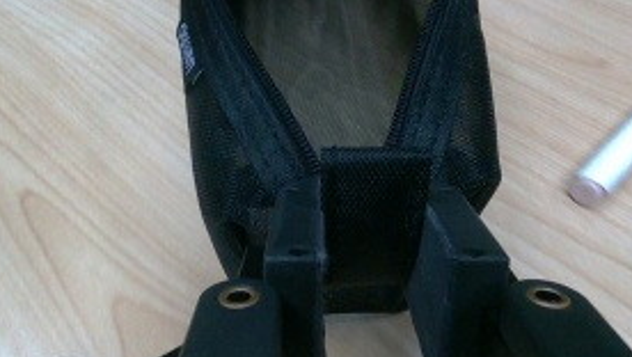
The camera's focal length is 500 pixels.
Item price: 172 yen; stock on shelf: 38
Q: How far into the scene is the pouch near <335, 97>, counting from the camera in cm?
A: 21.0 centimeters.
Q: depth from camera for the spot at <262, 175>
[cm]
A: 9.2 centimeters.
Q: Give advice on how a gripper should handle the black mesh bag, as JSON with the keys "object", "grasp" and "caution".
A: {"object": "black mesh bag", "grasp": "pinch the fabric tab at the near end between the jaws", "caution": "lift slowly and keep it level so nothing falls out of the open top"}
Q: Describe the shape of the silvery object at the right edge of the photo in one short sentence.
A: It is a slim cylinder, like a rod or pen.
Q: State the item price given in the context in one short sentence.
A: The item price is 172 yen.
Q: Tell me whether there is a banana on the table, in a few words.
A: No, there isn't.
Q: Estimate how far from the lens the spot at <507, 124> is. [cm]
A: 20.5 centimeters.
